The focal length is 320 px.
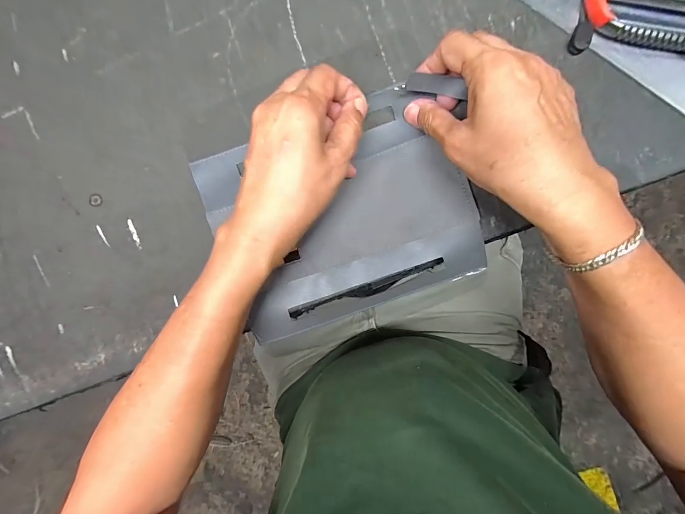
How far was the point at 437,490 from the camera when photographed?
215 millimetres

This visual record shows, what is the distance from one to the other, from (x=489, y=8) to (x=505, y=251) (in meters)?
0.294

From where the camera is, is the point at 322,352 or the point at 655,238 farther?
the point at 655,238

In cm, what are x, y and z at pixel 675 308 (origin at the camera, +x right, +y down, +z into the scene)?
(20.7, 3.2, 19.9)

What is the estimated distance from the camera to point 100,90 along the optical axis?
0.292 m

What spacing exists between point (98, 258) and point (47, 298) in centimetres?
6.7

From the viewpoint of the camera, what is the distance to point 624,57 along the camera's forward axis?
10.05 inches

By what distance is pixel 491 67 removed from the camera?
0.637ft

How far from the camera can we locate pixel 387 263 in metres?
0.280

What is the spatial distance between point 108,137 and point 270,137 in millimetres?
196

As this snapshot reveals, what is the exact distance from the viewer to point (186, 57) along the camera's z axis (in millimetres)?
284

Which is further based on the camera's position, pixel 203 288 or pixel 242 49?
pixel 242 49

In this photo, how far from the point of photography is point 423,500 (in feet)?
0.704

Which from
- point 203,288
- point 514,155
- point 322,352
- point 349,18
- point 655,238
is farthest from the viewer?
point 655,238

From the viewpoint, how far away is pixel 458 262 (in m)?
0.279

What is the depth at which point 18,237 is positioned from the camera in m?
0.305

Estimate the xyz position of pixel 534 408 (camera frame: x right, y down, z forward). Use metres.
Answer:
(0.221, 0.173, 0.367)

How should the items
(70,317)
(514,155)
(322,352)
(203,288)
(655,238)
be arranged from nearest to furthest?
(514,155) → (203,288) → (70,317) → (322,352) → (655,238)

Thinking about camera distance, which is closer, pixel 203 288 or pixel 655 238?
pixel 203 288

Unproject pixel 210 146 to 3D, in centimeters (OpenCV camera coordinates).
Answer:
(-11.7, -9.9, 28.5)

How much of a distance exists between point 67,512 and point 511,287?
517mm

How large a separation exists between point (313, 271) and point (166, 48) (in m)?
0.238

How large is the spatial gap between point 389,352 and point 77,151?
0.368 meters
